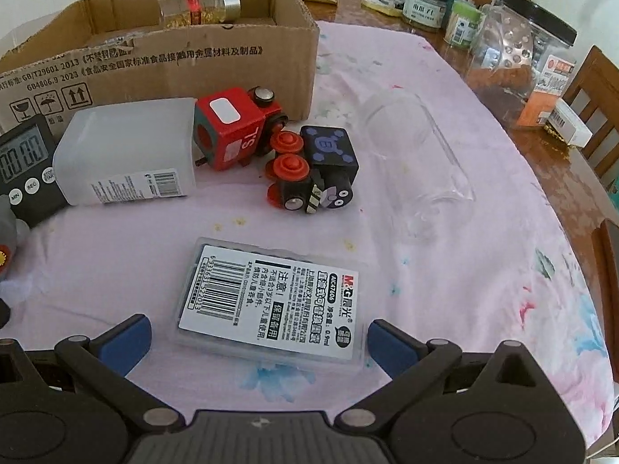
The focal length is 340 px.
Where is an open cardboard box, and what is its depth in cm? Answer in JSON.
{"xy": [155, 48], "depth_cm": 16.9}
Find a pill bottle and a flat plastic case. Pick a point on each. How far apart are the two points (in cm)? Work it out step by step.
Pill bottle: pixel (200, 7), depth ~ 29.1 cm
Flat plastic case: pixel (272, 303), depth ~ 15.5 cm
Gap in the image plane ~ 29.1 cm
Depth gap = 29.1 - 15.5 = 13.6 cm
Straight-line distance = sqrt(gap in the image plane**2 + depth gap**2) = sqrt(29.1**2 + 13.6**2) = 32.1 cm
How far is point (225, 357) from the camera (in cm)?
14.2
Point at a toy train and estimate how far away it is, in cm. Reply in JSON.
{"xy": [240, 128], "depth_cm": 16.1}
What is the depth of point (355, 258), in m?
0.171
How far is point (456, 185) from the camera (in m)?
0.143
